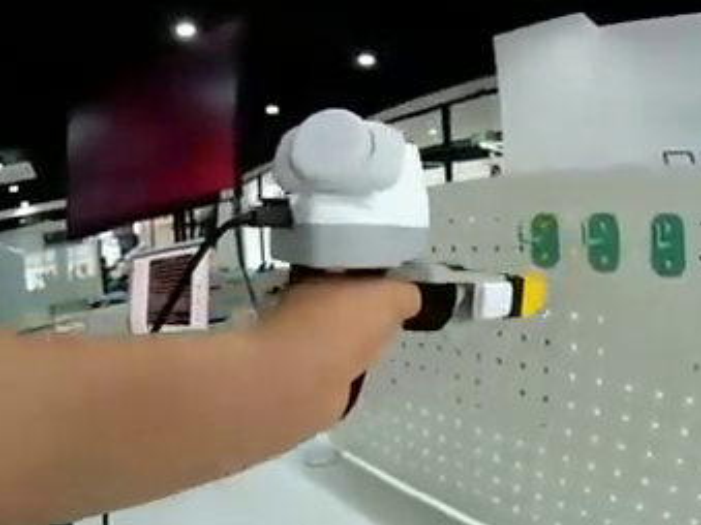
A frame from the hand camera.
[request] From where this photo was taken, how far away is the hooks located at column 602, row 240, in cm?
[reply] 28.6
[request] How far is the spot at column 367, row 474 from where the picture was taken, in cm?
[reply] 56.0
[request] which is deeper the spot at column 639, row 65 or the spot at column 495, row 234
[reply] spot at column 639, row 65
[request] which one is more distant the spot at column 437, row 100 or the spot at column 102, row 240
[reply] spot at column 102, row 240
[request] Let me know the depth of the spot at column 282, row 503. Give it in cm.
[reply] 50.1
[request] How much distance lies between the hooks located at column 602, row 240 and the spot at column 265, row 211, point to point, in cm?
[reply] 23.8
[request] Say how far the spot at column 639, row 65 is from the spot at column 495, row 234. Give it in cm.
[reply] 267.9
[request] Taking depth into account, what's the distance between the spot at column 282, row 503 and the spot at column 367, row 474, in cm?
[reply] 13.0
